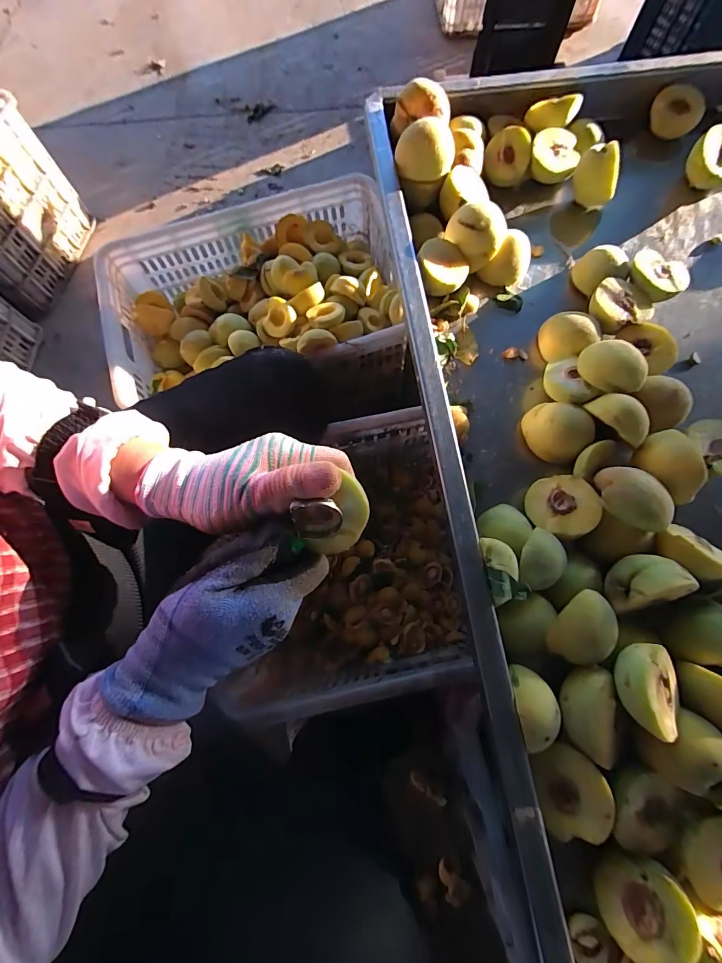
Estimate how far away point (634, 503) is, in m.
0.323
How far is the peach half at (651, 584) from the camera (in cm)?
31.7
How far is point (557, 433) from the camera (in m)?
0.369
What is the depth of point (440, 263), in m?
0.411
